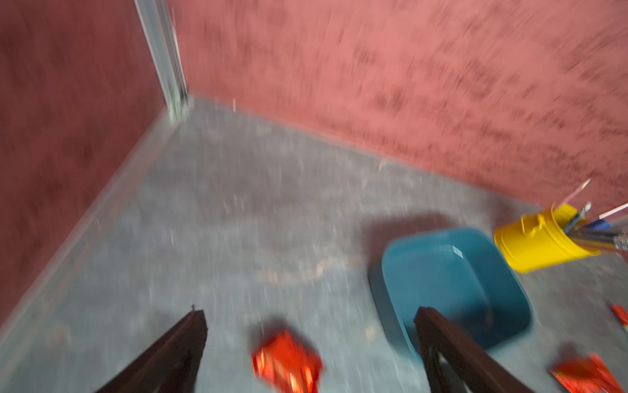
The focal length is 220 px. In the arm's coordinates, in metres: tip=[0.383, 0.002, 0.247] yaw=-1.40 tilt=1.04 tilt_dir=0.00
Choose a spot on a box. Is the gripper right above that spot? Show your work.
Box: at (451, 286)
Where the gripper would land: (263, 333)
Gap right in the image ≈ 0.324 m
Gap up in the image ≈ 0.067 m
Image right, in the arm's axes = (cos(yaw), sin(yaw)) = (cos(-1.40), sin(-1.40)) = (0.170, -0.985)
Image up, in the arm's axes = (-sin(yaw), cos(yaw)) = (0.985, 0.170)
Move = gap right × image right + gap up × image up = 0.324 × (0.170, -0.985) + 0.067 × (0.985, 0.170) = (0.121, -0.308) m
New position = tip + move = (0.383, 0.002) + (0.121, -0.308) = (0.504, -0.306) m
Length of the move = √(0.121² + (-0.308)²) = 0.331 m
Lined up (within 0.02 m)? 0.331 ≥ 0.02, so no
